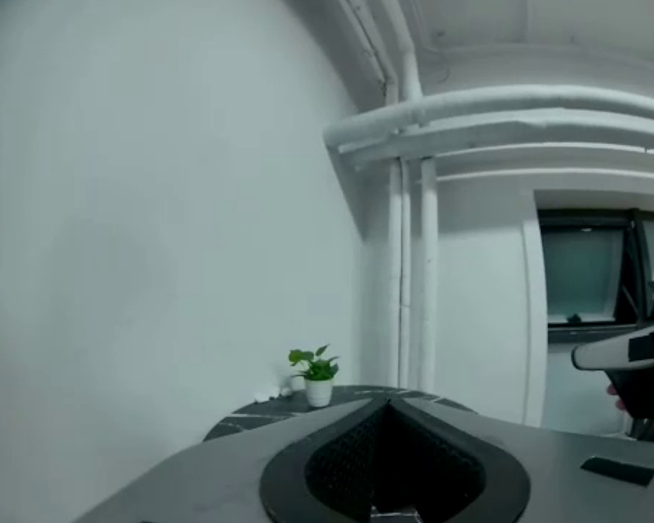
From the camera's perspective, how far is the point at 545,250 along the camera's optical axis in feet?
3.377

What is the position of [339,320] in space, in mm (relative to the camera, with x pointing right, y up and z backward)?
(62, -325, -1193)

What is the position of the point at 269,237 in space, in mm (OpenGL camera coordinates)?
(-219, 92, -860)

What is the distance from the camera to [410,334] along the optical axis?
3.305 ft

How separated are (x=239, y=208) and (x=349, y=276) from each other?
29.84 inches

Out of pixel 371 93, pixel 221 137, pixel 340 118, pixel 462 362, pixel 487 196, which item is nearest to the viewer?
pixel 221 137

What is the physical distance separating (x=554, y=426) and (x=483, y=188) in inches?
67.35

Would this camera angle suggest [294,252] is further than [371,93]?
No

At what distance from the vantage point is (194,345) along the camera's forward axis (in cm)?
58.1

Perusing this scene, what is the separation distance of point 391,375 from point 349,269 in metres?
0.657

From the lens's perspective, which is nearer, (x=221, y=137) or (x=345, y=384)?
(x=221, y=137)

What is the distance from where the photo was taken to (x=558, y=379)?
2.581ft

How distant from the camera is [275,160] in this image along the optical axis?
2.945ft

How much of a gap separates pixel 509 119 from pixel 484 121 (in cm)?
12.6

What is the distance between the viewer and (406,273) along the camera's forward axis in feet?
3.541

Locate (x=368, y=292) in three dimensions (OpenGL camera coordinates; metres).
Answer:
(0.258, -0.196, -1.361)

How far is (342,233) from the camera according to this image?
50.46 inches

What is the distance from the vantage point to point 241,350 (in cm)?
70.8

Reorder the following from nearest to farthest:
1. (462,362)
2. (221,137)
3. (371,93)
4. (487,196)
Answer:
(221,137) < (462,362) < (487,196) < (371,93)

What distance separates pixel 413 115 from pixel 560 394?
6.303ft

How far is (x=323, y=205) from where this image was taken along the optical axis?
115.5 centimetres

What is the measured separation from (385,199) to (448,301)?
31.59 inches
